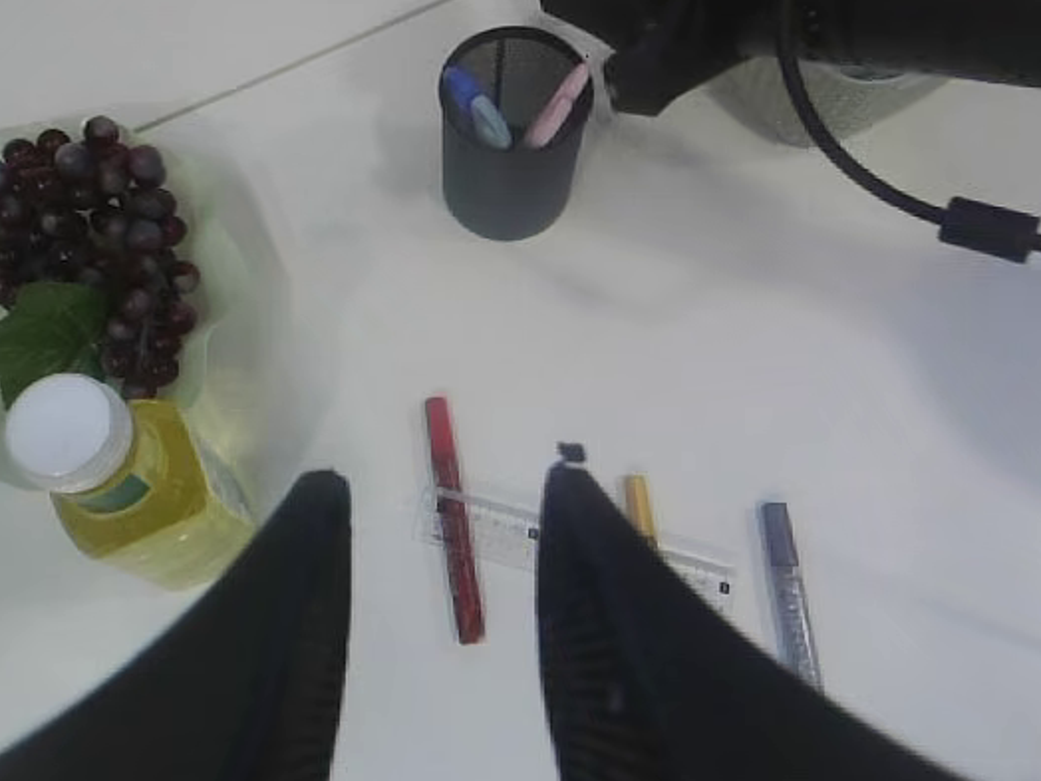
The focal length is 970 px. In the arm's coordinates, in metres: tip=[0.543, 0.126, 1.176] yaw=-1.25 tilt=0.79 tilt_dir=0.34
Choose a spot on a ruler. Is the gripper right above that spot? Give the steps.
Ruler: pixel (487, 527)
Where the gripper would land: (447, 674)
Gap right in the picture ≈ 0.022 m
Gap up in the picture ≈ 0.073 m
Picture right, in the arm's axes = (cos(yaw), sin(yaw)) = (cos(-1.25), sin(-1.25)) = (0.315, -0.949)
Picture up, in the arm's axes = (-sin(yaw), cos(yaw)) = (0.949, 0.315)
Move = gap right · picture right + gap up · picture up = 0.022 · (0.315, -0.949) + 0.073 · (0.949, 0.315) = (0.076, 0.002) m
Target = tip + move = (0.543, 0.126) + (0.076, 0.002) = (0.619, 0.128) m
Distance to move = √(0.076² + 0.002²) = 0.076 m
Lined up (within 0.02 m)? 0.076 ≥ 0.02, so no
